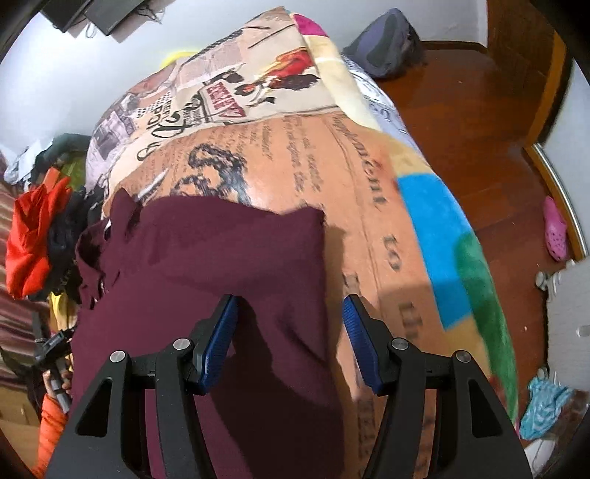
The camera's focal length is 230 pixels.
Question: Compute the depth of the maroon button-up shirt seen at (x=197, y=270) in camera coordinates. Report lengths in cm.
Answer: 13.4 cm

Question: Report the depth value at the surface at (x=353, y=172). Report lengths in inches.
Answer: 6.0 in

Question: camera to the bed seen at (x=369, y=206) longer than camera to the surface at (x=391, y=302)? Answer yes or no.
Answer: yes

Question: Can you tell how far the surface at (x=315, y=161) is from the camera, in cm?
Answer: 15.8 cm

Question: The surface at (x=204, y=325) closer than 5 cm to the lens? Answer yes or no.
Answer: no

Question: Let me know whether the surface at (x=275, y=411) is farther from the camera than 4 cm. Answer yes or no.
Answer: yes

